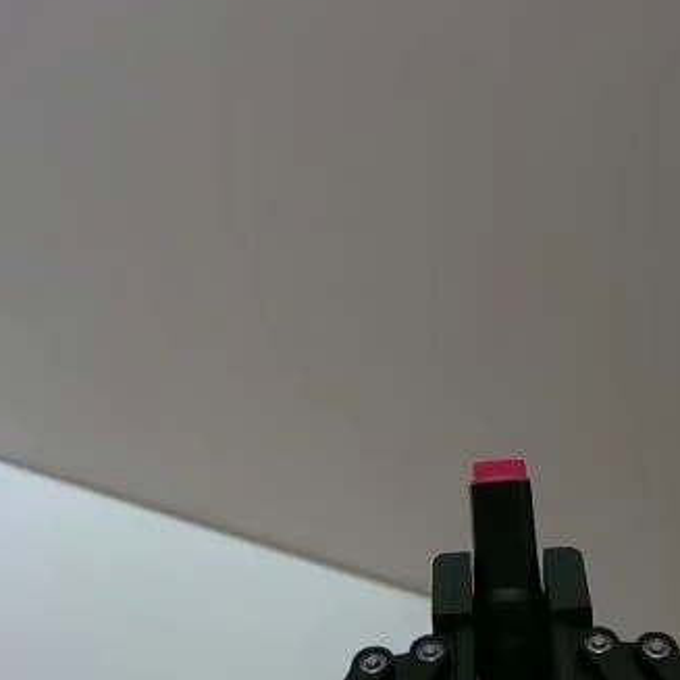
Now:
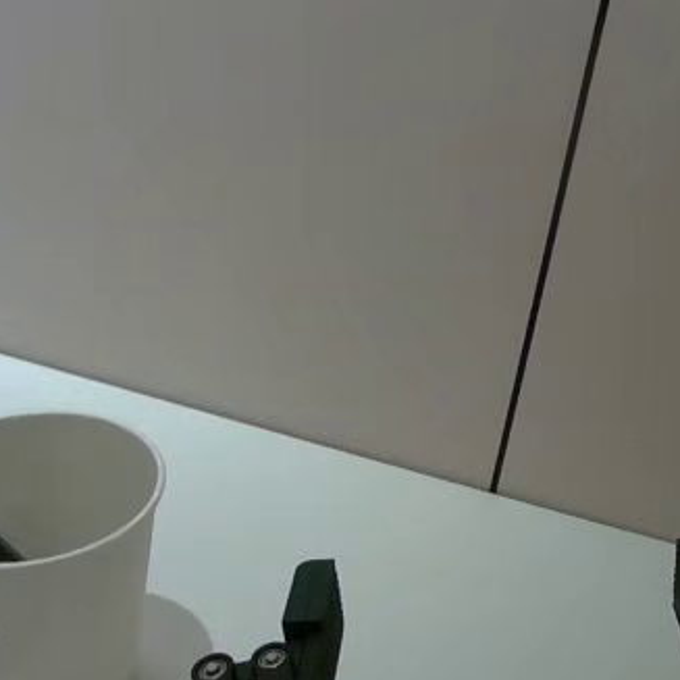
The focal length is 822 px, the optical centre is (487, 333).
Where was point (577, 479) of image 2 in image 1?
out of view
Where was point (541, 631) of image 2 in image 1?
out of view
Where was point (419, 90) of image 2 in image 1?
[637, 219]
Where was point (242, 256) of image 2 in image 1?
[403, 404]
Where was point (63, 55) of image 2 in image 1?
[196, 176]
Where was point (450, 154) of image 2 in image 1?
[674, 296]
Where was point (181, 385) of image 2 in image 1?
[327, 538]
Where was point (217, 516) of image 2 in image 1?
out of view
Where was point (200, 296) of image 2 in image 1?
[351, 444]
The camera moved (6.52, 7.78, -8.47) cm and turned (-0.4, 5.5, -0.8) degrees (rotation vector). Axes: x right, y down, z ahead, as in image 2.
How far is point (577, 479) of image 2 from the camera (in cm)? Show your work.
Same point in image 1: out of view, so can't triangulate
Depth by eye ≈ 50.7 cm
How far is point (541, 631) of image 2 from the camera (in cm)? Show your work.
Same point in image 1: out of view, so can't triangulate
Depth by eye ≈ 43.4 cm
